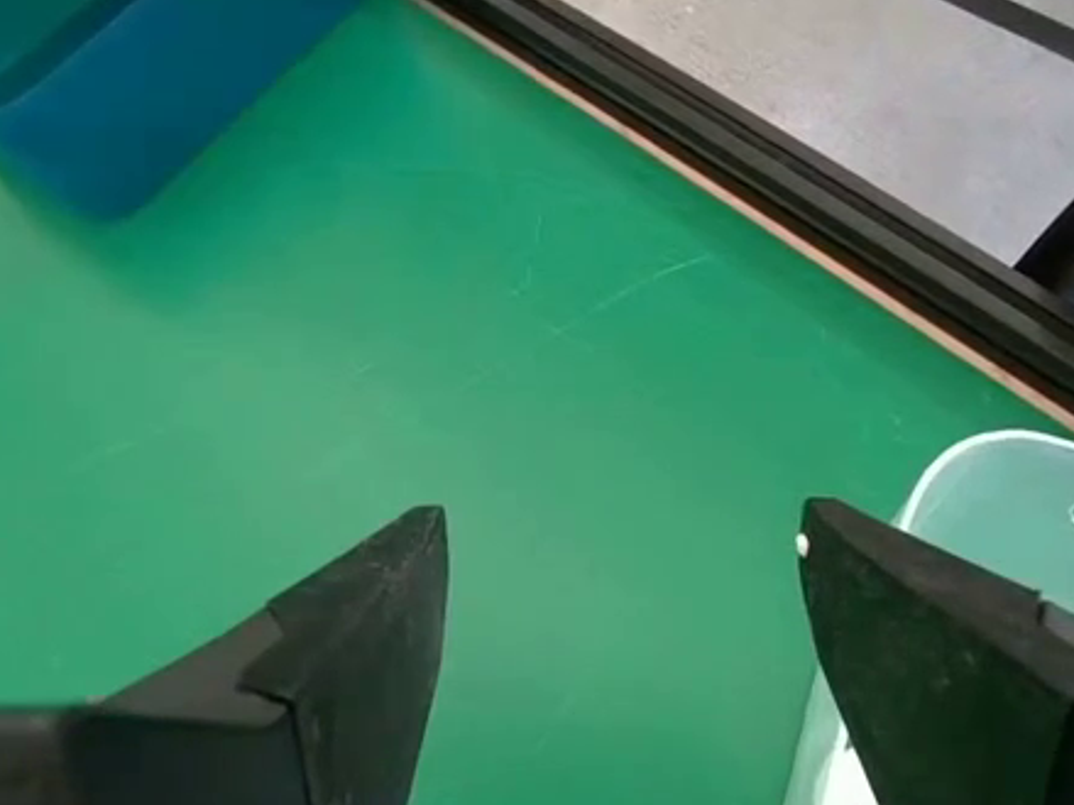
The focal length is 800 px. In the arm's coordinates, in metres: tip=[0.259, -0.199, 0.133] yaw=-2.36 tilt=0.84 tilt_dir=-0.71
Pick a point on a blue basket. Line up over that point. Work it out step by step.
Blue basket: pixel (86, 69)
Where the gripper would land: (609, 681)
Error right in the picture ≈ -0.167 m
Error up in the picture ≈ 0.187 m
Picture right, in the arm's axes = (cos(yaw), sin(yaw)) = (cos(-2.36), sin(-2.36)) = (-0.710, -0.704)
Picture up, in the arm's axes = (-sin(yaw), cos(yaw)) = (0.704, -0.710)
Move = error right × picture right + error up × picture up = -0.167 × (-0.710, -0.704) + 0.187 × (0.704, -0.710) = (0.250, -0.015) m
New position = tip + move = (0.259, -0.199) + (0.250, -0.015) = (0.509, -0.214) m
Distance to move = √(0.250² + (-0.015)²) = 0.250 m
Already lined up (within 0.02 m)? 0.250 ≥ 0.02, so no
